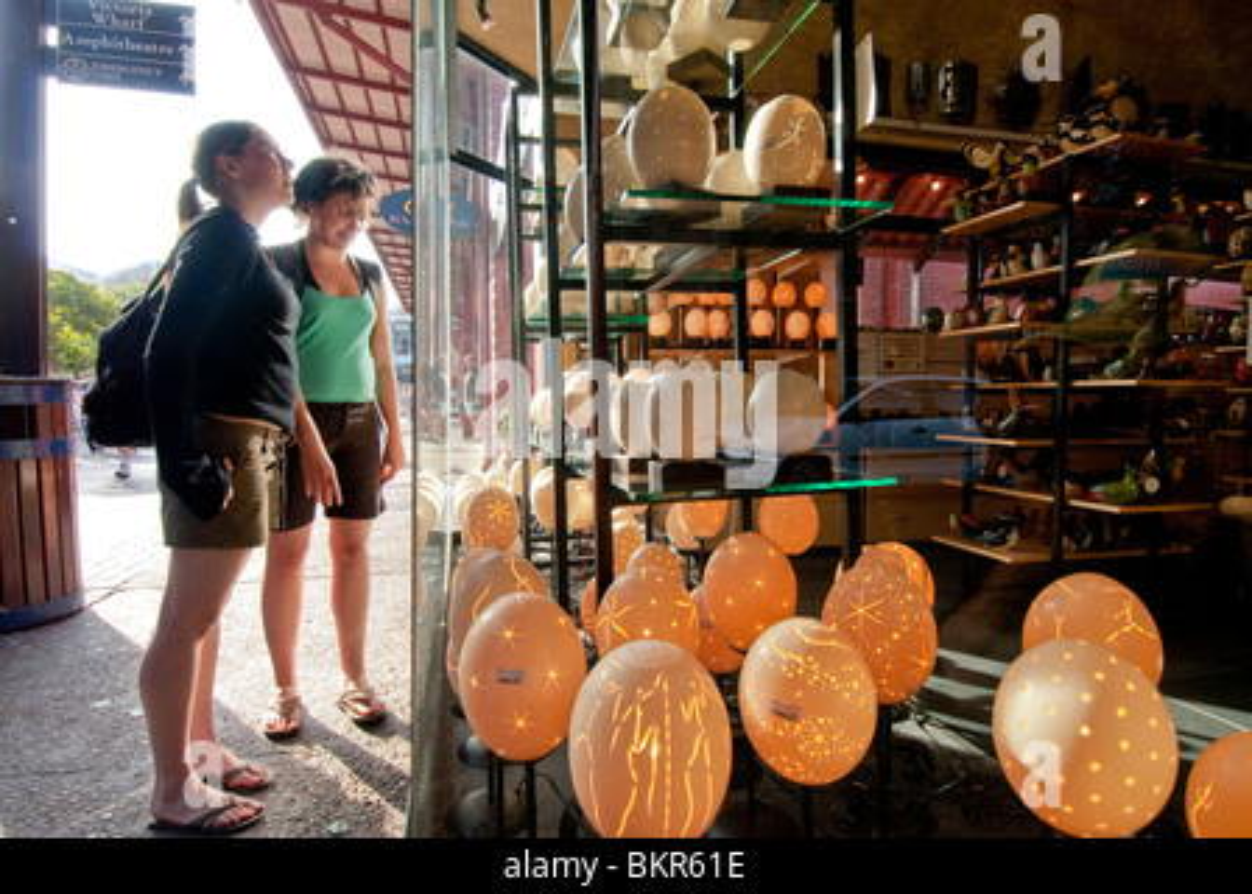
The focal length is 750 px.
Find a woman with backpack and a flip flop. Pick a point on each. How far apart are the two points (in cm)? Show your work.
Woman with backpack: at (213, 462), depth: about 162.7 cm
Flip flop: at (208, 822), depth: about 170.8 cm
Gap in the image plane: about 82.3 cm
Depth gap = 170.8 - 162.7 = 8.1 cm
Straight-line distance = sqrt(gap in the image plane^2 + depth gap^2) = sqrt(82.3^2 + 8.1^2) = 82.7 cm
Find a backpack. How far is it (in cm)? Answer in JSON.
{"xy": [124, 372], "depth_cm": 168.3}
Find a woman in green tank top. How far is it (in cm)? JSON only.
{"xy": [331, 440], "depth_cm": 216.2}
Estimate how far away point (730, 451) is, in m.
1.832
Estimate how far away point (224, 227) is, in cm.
166.4
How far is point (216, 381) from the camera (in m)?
1.633
